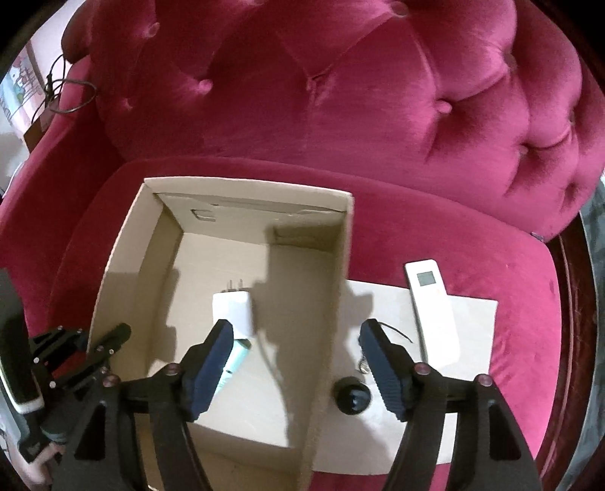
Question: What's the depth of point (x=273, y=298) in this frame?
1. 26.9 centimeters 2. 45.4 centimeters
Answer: 1. 26.9 centimeters

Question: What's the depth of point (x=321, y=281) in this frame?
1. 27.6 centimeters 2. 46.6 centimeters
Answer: 1. 27.6 centimeters

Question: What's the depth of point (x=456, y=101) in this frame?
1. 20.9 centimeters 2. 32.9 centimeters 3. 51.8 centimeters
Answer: 1. 20.9 centimeters

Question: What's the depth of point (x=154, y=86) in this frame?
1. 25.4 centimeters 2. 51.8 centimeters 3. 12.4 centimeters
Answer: 1. 25.4 centimeters

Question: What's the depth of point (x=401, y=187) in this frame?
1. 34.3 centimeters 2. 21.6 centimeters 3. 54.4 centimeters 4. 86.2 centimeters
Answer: 1. 34.3 centimeters

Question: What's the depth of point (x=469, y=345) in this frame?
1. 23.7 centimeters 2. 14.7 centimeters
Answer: 1. 23.7 centimeters

